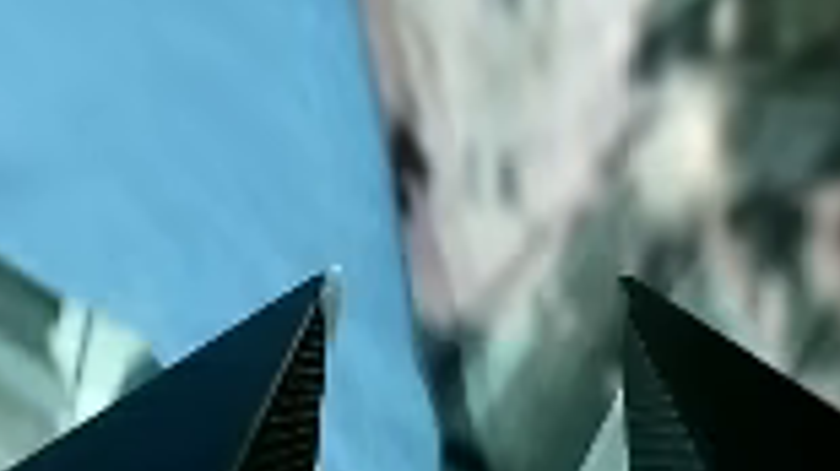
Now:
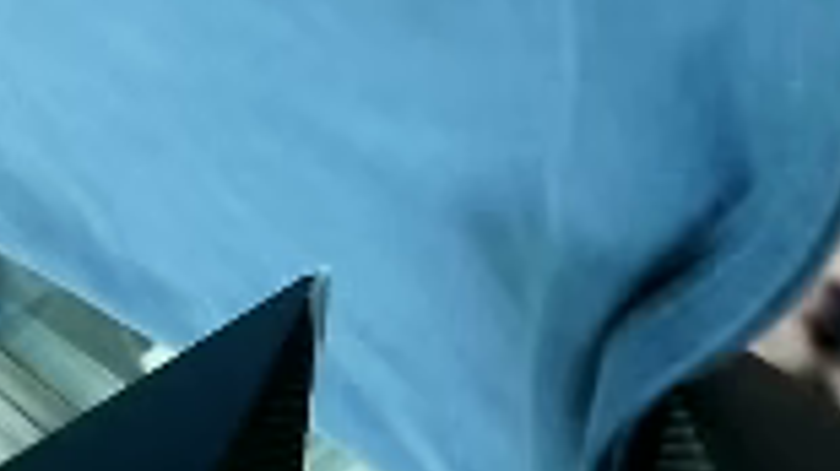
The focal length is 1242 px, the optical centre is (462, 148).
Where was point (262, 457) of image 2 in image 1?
on the gripper
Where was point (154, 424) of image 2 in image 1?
on the gripper
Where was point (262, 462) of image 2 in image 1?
on the gripper
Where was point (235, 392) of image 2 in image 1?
on the gripper
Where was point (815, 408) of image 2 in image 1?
on the gripper
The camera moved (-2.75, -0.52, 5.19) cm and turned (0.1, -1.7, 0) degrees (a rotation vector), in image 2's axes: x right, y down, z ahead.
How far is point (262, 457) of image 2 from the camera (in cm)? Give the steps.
In image 1: it moves with the camera, so can't triangulate
Depth by eye ≈ 16.2 cm
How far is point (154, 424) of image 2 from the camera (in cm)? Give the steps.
In image 1: it moves with the camera, so can't triangulate
Depth by eye ≈ 14.0 cm
